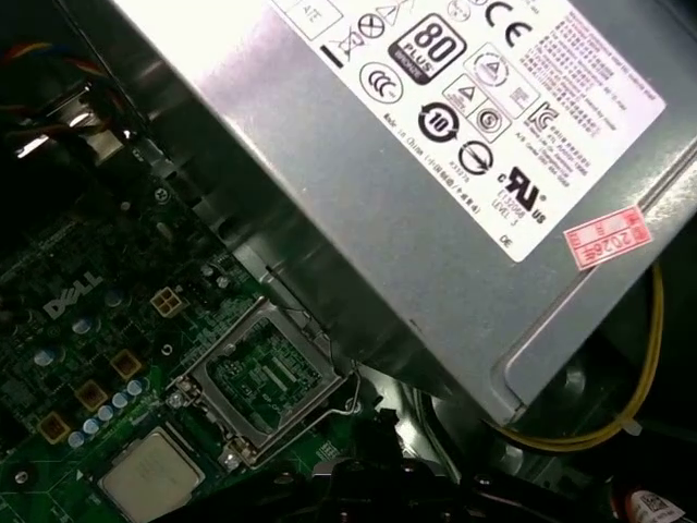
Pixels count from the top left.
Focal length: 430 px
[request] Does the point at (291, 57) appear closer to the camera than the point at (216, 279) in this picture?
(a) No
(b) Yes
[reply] (b) Yes
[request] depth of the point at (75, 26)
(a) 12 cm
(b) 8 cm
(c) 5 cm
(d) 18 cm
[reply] (a) 12 cm
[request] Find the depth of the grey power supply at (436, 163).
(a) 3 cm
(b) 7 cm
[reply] (b) 7 cm
